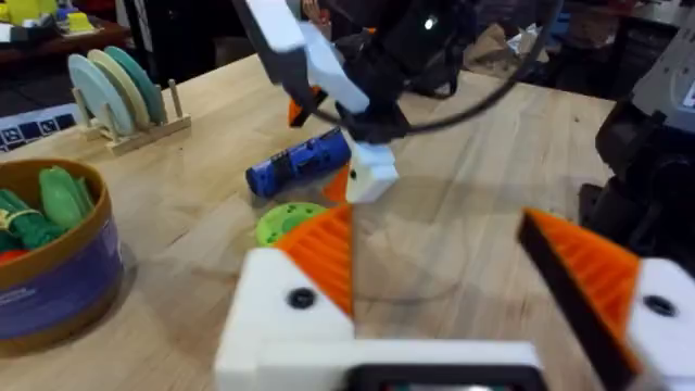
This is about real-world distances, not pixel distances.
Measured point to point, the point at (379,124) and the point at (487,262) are 7.2in apart.
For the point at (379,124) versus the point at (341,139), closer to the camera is the point at (379,124).
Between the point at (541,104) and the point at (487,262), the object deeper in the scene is the point at (541,104).
